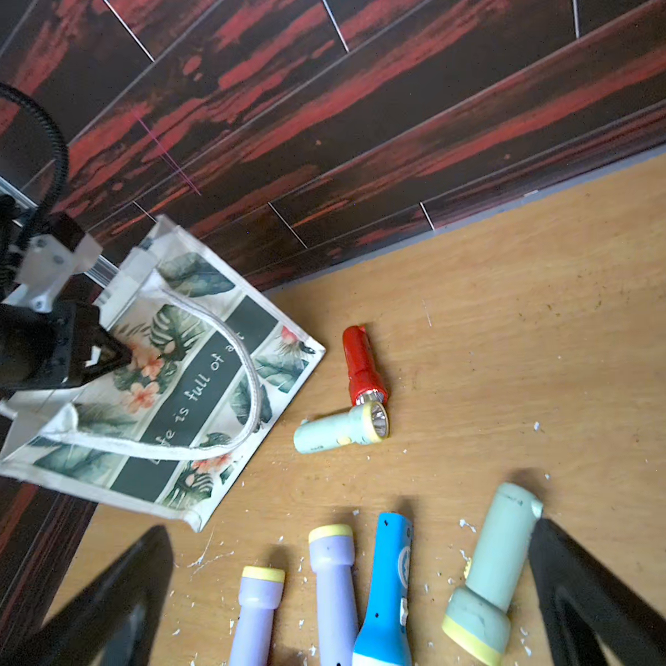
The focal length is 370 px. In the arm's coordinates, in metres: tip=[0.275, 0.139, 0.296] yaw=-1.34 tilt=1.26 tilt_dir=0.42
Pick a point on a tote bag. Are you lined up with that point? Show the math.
Tote bag: at (201, 370)
Where the gripper would land if it went straight down: (540, 650)
Error right in the picture ≈ -0.281 m
Error up in the picture ≈ 0.252 m
Picture right, in the arm's axes = (cos(yaw), sin(yaw)) = (cos(-1.34), sin(-1.34)) = (0.229, -0.973)
Picture up, in the arm's axes = (-sin(yaw), cos(yaw)) = (0.973, 0.229)
Move = error right × picture right + error up × picture up = -0.281 × (0.229, -0.973) + 0.252 × (0.973, 0.229) = (0.181, 0.331) m
New position = tip + move = (0.275, 0.139) + (0.181, 0.331) = (0.456, 0.470) m
Length of the move = √(0.181² + 0.331²) = 0.377 m
Lined up (within 0.02 m)? 0.377 ≥ 0.02, so no
